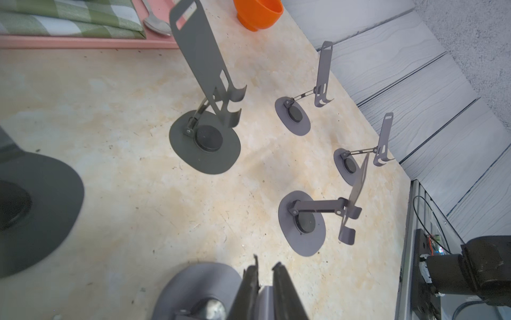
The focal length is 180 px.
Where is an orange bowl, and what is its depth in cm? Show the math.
Location: (259, 14)
Opposite edges: (237, 15), (280, 15)
Span in pixels = 280 − 237 = 43 px
Real span ≈ 8.7 cm
Distance from the camera = focal length × real span / span in pixels = 180 × 8.7 / 43 = 36.4 cm
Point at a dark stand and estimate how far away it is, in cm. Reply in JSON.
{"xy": [293, 117], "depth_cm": 33.8}
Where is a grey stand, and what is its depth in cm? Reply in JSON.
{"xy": [199, 136], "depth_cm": 21.4}
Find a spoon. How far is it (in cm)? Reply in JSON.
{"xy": [155, 23], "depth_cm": 23.3}
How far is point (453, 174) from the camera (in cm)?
51.5
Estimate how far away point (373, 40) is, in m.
0.50
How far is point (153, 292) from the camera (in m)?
0.14
